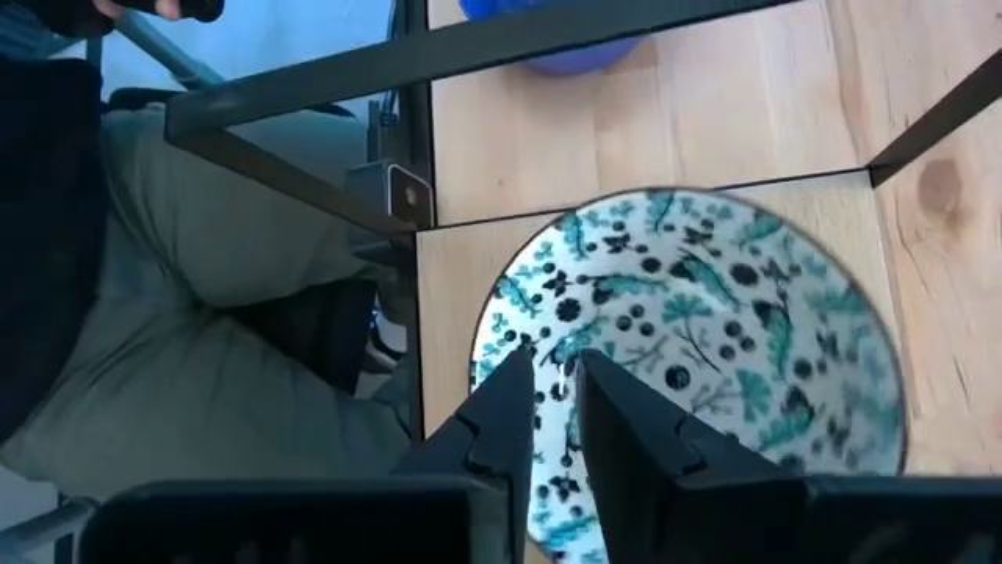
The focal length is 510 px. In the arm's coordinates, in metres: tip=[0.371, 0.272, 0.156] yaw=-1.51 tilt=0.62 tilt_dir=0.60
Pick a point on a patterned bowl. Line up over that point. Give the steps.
Patterned bowl: pixel (669, 279)
Spot straight below the gripper: (637, 367)
Gap right in the picture ~ 0.021 m
Gap up in the picture ~ 0.029 m
Picture right, in the arm's axes = (cos(yaw), sin(yaw)) = (cos(-1.51), sin(-1.51)) = (0.061, -0.998)
Picture up, in the arm's axes = (-sin(yaw), cos(yaw)) = (0.998, 0.061)
Move = gap right * picture right + gap up * picture up = 0.021 * (0.061, -0.998) + 0.029 * (0.998, 0.061) = (0.030, -0.019) m
Target = tip + move = (0.371, 0.272) + (0.030, -0.019) = (0.401, 0.253) m
Length of the move = sqrt(0.030**2 + (-0.019)**2) = 0.036 m
Lined up already (within 0.02 m)? 0.036 >= 0.02, so no
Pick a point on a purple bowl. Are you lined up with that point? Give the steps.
Purple bowl: pixel (580, 61)
Spot straight below the gripper: (637, 367)
Gap right in the picture ~ -0.020 m
Gap up in the picture ~ 0.153 m
Picture right, in the arm's axes = (cos(yaw), sin(yaw)) = (cos(-1.51), sin(-1.51)) = (0.061, -0.998)
Picture up, in the arm's axes = (-sin(yaw), cos(yaw)) = (0.998, 0.061)
Move = gap right * picture right + gap up * picture up = -0.020 * (0.061, -0.998) + 0.153 * (0.998, 0.061) = (0.151, 0.029) m
Target = tip + move = (0.371, 0.272) + (0.151, 0.029) = (0.522, 0.301) m
Length of the move = sqrt(0.151**2 + 0.029**2) = 0.154 m
Lined up (within 0.02 m)? 0.154 >= 0.02, so no
